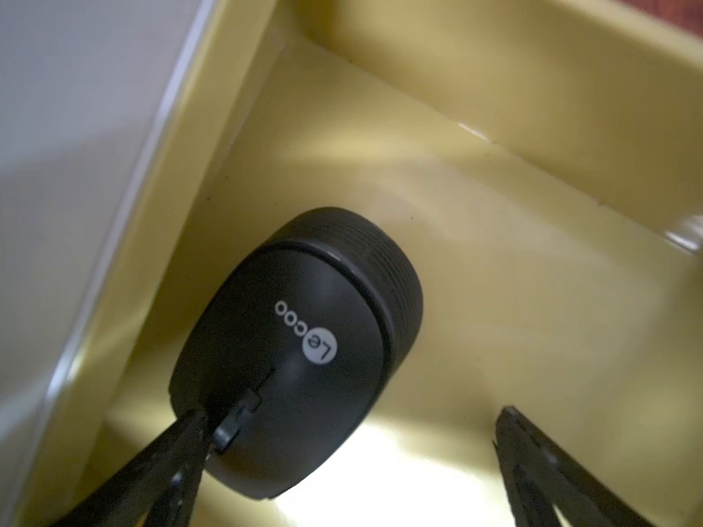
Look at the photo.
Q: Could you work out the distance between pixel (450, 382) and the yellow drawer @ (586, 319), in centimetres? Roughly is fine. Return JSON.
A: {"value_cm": 5}
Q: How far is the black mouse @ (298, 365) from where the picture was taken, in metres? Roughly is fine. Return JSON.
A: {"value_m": 0.09}
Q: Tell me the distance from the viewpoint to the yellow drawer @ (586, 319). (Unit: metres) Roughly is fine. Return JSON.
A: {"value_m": 0.10}
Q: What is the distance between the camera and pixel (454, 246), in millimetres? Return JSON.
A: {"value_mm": 107}
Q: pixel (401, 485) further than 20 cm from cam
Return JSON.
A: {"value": false}
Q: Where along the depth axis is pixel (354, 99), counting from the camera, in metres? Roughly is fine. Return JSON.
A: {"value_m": 0.11}
